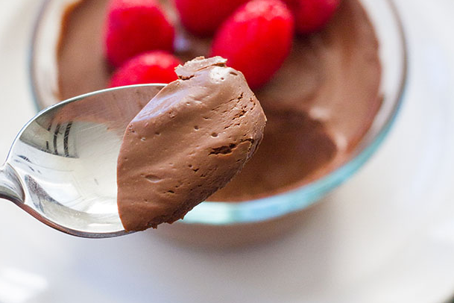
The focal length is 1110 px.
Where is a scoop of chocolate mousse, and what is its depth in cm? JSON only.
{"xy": [187, 142], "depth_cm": 23.1}
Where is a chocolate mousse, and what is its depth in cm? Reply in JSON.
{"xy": [288, 102], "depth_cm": 29.5}
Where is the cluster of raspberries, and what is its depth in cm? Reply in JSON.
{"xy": [222, 14], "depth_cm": 30.1}
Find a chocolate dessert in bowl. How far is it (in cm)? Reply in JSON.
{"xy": [294, 98], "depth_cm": 29.6}
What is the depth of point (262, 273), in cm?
29.0
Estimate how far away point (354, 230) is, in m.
0.299
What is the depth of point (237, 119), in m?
0.231
